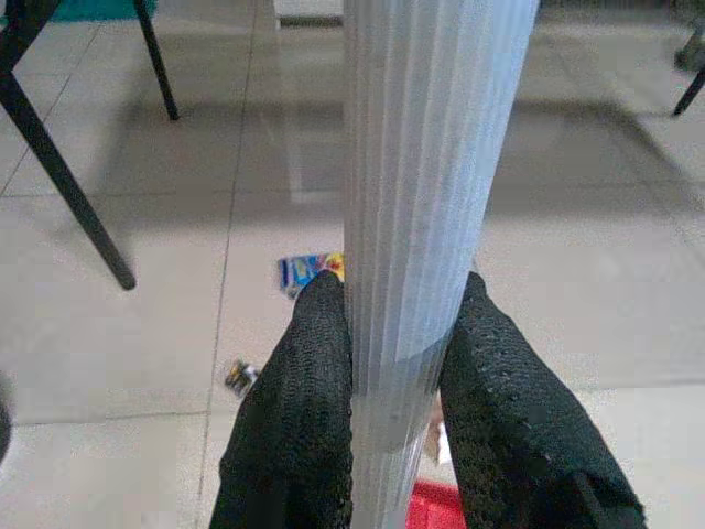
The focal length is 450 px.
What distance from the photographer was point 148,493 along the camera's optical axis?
0.72m

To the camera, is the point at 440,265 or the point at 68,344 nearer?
the point at 440,265

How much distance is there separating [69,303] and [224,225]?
349mm

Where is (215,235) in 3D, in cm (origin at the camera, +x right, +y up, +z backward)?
(-31.7, 6.3, -102.3)

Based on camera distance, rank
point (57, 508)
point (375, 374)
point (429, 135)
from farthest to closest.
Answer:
point (57, 508) → point (375, 374) → point (429, 135)

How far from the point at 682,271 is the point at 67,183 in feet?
4.08

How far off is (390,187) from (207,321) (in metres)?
0.90

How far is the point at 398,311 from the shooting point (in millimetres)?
73

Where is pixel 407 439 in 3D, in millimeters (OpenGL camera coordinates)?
(12, -41, -103)

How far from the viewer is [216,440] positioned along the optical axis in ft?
2.53

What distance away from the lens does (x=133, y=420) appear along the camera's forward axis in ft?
2.57

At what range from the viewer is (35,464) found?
2.423 feet

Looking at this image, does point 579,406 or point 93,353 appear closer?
point 579,406

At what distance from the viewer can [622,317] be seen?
939 millimetres

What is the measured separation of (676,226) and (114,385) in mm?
1297

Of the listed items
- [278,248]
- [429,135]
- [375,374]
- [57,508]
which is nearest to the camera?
[429,135]

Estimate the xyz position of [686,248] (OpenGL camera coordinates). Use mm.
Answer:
(784, 34, -1056)

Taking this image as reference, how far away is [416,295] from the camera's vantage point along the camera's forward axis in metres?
0.07

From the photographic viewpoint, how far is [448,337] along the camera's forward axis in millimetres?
78

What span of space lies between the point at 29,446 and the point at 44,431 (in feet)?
0.10

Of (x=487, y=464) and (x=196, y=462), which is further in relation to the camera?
(x=196, y=462)

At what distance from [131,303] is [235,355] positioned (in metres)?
0.25

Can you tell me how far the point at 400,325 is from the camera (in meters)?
0.07
